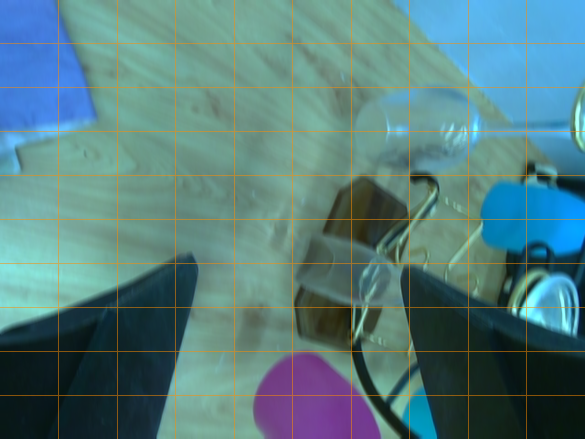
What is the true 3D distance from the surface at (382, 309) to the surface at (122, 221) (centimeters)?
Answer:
35.9 cm
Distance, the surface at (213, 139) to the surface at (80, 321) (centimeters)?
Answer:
30.0 cm
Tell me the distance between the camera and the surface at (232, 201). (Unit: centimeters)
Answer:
37.4 cm
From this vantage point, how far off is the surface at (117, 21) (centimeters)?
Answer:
30.3 cm
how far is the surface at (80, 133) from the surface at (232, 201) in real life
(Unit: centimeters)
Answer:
14.7 cm
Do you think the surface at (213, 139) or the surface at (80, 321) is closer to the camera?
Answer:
The surface at (80, 321)
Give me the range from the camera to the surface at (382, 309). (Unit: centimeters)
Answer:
51.0 cm
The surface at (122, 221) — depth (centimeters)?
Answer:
32.0 cm
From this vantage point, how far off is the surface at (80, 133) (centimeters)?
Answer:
29.6 cm
